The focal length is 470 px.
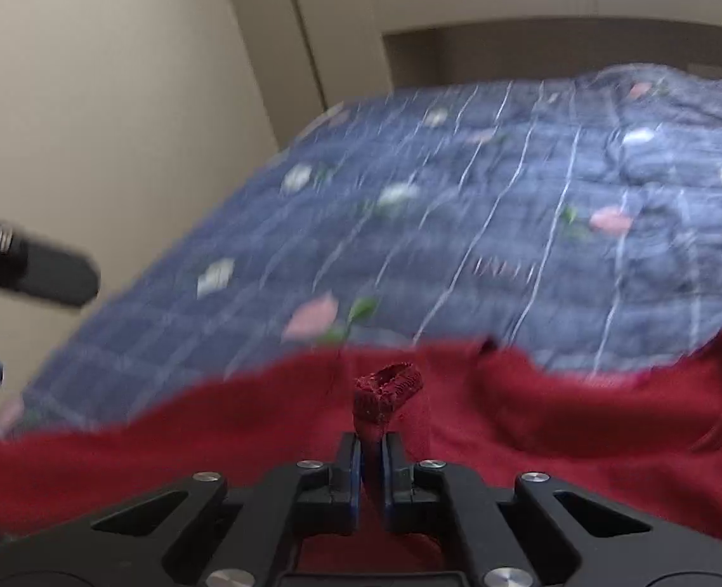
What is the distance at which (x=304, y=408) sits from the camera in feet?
0.989

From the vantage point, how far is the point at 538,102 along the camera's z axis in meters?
0.795

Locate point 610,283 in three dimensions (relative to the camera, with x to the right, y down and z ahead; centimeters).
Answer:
(20.7, -1.1, 35.8)

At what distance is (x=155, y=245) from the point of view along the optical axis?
1.392 m

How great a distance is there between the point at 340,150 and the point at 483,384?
1.853 feet

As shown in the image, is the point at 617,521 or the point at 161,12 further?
the point at 161,12

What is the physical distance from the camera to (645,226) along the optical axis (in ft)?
1.316

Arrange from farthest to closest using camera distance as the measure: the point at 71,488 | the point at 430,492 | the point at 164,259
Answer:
the point at 164,259
the point at 71,488
the point at 430,492

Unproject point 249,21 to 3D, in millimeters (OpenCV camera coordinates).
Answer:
(-420, -1029, 1548)

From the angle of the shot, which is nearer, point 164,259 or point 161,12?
point 164,259

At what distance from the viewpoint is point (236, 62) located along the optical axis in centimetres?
160.9

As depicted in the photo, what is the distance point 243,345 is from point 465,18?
4.333ft

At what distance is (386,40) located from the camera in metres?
1.434

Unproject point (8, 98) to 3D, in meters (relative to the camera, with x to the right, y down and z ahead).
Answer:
(-0.906, -0.524, 0.898)

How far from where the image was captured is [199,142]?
4.973 feet

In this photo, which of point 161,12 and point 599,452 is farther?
point 161,12

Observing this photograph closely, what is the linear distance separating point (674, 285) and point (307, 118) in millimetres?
1625

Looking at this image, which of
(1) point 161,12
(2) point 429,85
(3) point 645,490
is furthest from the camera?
(2) point 429,85

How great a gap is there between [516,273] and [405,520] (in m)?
0.339

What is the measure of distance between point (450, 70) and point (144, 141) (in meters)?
1.229

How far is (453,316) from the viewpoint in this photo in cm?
36.9

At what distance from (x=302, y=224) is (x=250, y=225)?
8.3 cm

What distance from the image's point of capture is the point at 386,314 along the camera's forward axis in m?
0.386
